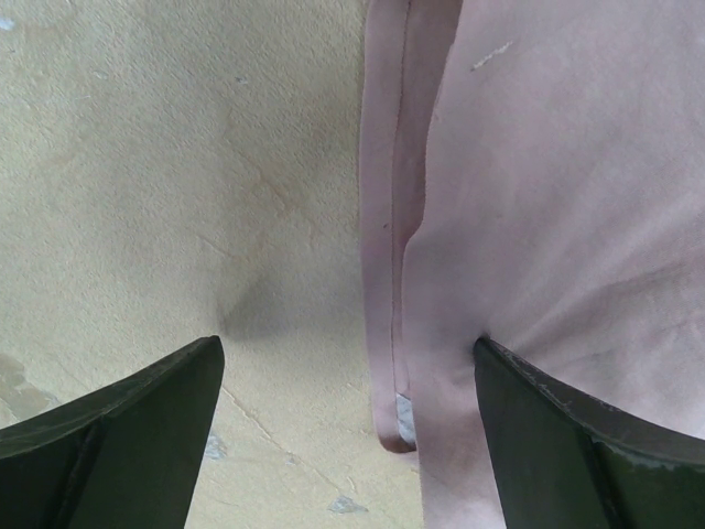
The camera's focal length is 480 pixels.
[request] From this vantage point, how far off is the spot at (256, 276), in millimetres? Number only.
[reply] 142
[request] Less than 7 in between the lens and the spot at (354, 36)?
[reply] yes
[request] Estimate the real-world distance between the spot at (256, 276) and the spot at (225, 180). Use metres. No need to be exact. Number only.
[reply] 0.03
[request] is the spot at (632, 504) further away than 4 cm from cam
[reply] yes
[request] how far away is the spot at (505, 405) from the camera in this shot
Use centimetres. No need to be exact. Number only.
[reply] 11
